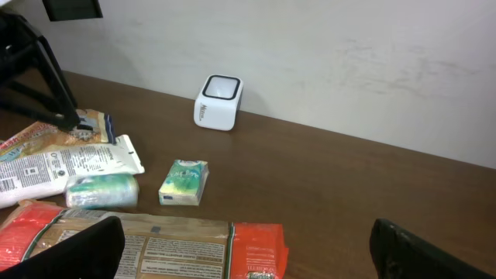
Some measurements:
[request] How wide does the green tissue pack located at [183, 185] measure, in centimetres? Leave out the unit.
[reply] 5.6
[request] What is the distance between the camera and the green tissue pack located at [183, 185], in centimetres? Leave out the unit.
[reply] 33.4
